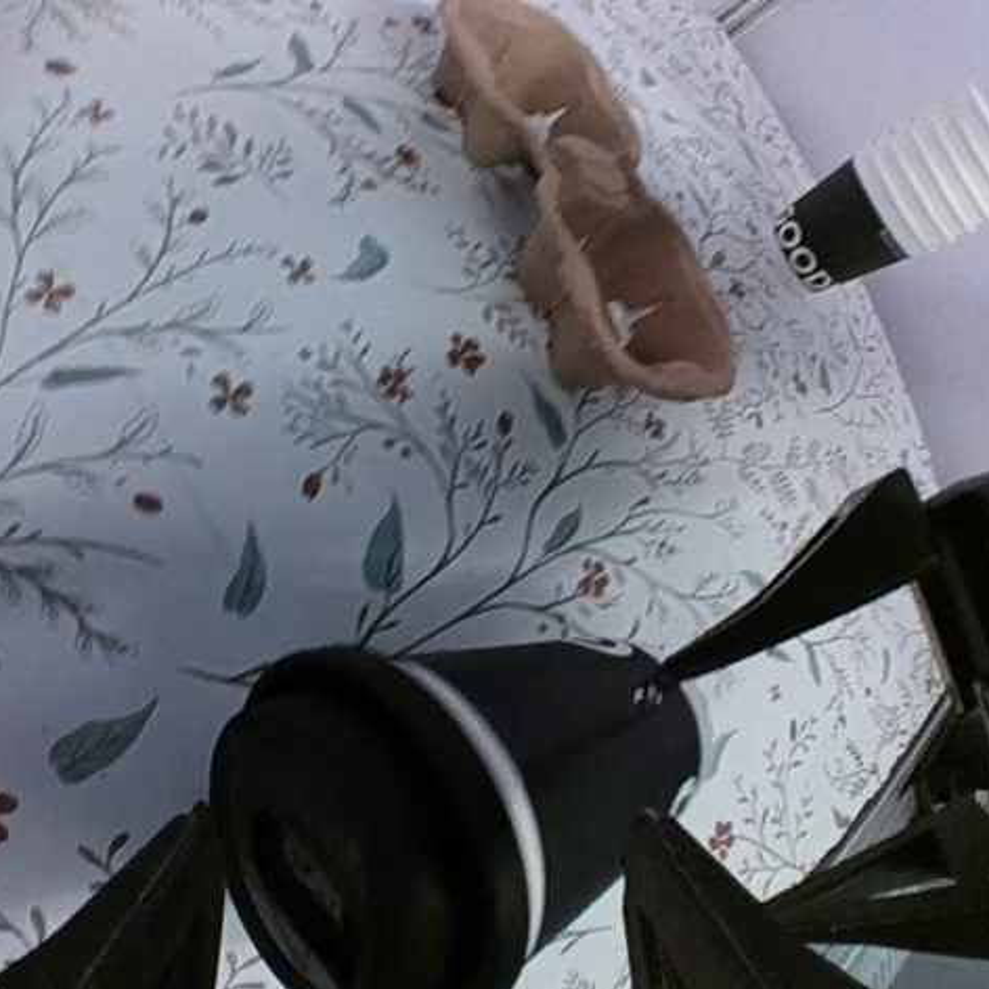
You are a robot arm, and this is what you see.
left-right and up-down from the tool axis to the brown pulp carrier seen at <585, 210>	Right: 6.5 cm, up: 7.4 cm.
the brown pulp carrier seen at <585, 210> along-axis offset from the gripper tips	23.1 cm.
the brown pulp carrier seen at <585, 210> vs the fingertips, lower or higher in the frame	Higher.
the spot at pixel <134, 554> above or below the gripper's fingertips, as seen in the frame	Above.
